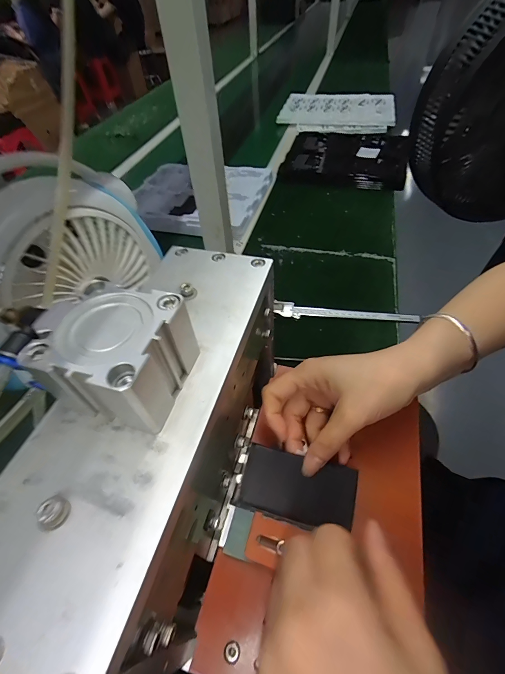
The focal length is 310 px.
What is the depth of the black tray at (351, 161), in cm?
89.0
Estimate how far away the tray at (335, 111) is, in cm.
110.9
